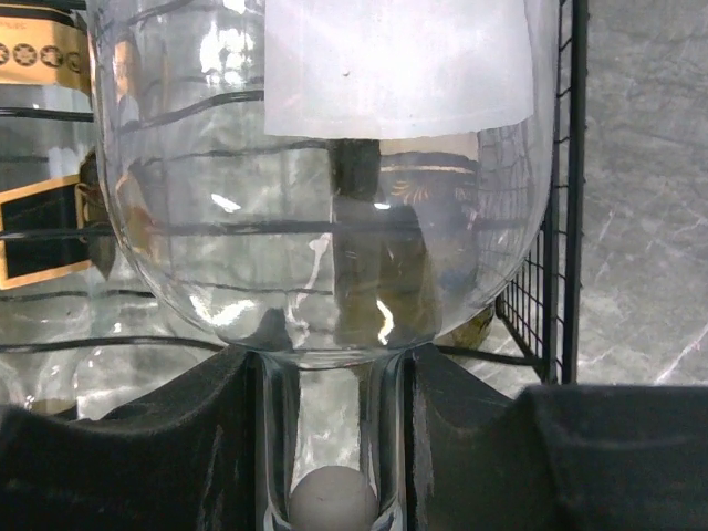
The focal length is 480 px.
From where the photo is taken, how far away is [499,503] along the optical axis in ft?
0.15

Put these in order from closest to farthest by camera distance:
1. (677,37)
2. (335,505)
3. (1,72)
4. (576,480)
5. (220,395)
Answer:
(576,480) → (220,395) → (335,505) → (1,72) → (677,37)

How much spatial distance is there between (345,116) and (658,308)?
0.25 meters

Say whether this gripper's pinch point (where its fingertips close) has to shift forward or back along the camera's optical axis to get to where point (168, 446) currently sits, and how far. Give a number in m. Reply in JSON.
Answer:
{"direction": "back", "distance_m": 0.093}

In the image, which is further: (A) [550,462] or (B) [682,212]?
(B) [682,212]

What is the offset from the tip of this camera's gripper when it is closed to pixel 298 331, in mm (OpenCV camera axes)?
(-7, -5, -56)

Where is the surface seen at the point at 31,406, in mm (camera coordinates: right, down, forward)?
(-162, 71, 240)

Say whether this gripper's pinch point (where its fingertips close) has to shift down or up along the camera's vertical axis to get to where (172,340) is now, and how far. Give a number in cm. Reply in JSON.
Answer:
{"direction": "down", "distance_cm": 2.8}

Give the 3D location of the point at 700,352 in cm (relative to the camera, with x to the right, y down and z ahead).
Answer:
(18.8, 4.7, 25.6)

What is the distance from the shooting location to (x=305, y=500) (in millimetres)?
106

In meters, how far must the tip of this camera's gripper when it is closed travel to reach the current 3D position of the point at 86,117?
0.17

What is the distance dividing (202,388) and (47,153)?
188mm

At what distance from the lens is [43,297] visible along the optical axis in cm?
22.0

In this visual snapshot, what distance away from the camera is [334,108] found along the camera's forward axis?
8.3cm

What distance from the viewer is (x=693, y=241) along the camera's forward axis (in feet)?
0.82

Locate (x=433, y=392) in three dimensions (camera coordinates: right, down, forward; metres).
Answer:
(0.014, 0.022, 0.082)

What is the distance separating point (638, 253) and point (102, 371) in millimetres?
323

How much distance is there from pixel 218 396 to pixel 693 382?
278 millimetres

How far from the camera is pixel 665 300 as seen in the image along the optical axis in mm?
256

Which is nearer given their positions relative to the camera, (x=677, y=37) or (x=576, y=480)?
(x=576, y=480)

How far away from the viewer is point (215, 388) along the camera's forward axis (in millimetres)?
84

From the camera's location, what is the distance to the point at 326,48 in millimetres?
81

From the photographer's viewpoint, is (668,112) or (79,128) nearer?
(79,128)

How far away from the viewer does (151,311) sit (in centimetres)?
29.4

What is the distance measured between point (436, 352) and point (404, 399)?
0.01m

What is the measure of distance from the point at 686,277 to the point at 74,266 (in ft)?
1.01

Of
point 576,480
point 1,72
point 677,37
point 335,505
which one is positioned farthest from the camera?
point 677,37
